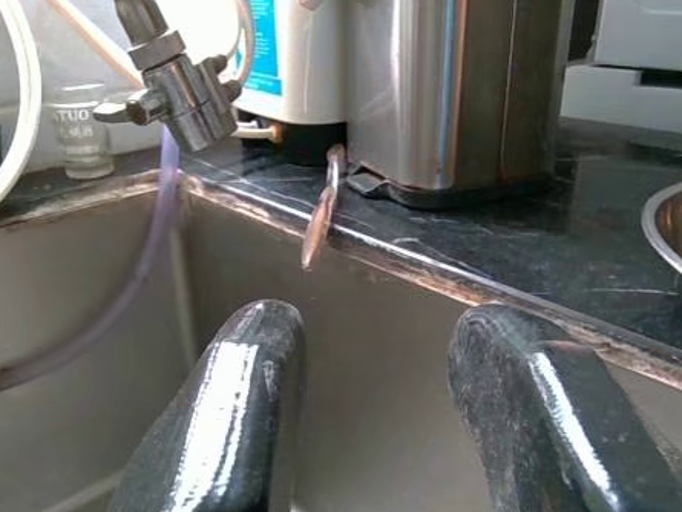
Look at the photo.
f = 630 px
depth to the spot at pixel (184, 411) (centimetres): 6.7
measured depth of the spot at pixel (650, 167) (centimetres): 42.6
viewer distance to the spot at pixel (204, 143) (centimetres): 30.1
